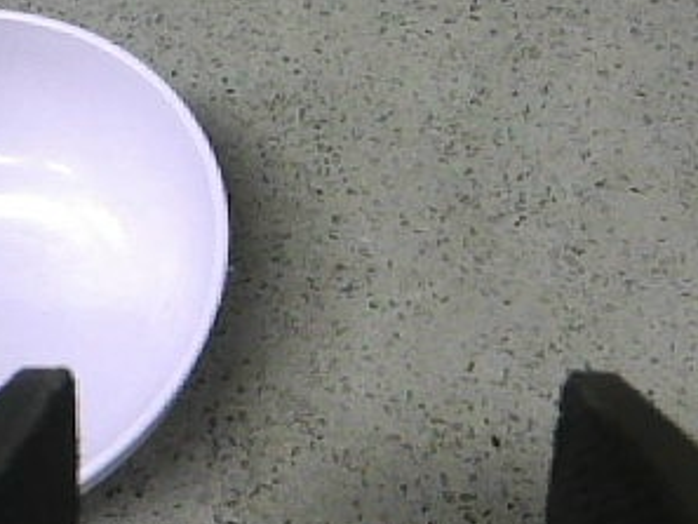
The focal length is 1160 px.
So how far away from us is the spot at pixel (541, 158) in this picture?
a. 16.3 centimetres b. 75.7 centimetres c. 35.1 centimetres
c

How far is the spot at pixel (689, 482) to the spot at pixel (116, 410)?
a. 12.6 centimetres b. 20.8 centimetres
b

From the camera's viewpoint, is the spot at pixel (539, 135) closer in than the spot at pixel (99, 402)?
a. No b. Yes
a

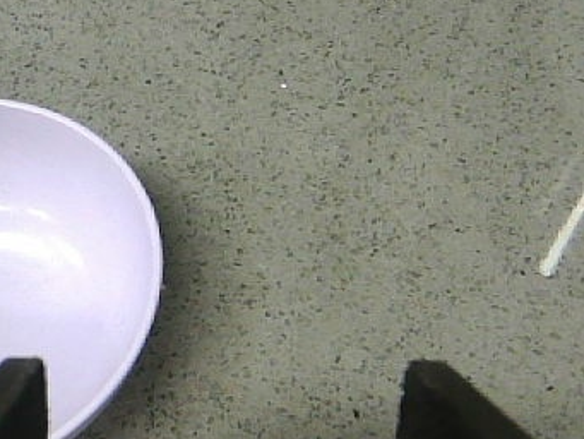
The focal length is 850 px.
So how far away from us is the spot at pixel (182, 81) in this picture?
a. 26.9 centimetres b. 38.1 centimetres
b

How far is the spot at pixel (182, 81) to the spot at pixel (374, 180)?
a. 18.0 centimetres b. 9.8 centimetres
b

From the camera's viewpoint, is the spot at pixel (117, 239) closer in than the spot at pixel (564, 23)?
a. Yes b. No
a

